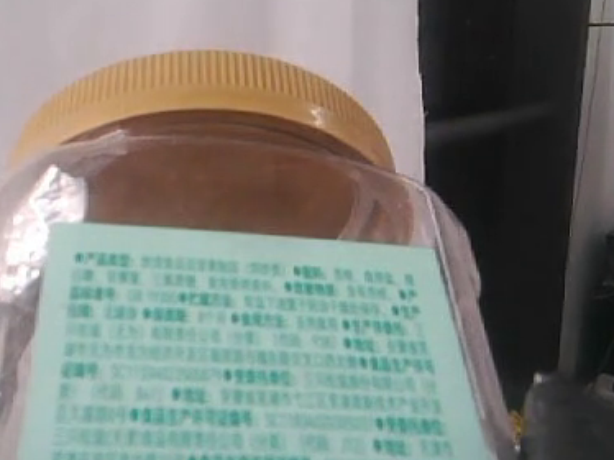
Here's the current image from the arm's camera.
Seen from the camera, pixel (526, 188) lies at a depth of 2.515 m.
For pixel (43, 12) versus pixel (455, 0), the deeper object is pixel (455, 0).
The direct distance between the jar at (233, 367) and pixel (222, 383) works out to 0.003 m.
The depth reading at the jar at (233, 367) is 0.103 m.
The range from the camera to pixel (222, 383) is 0.102 m.
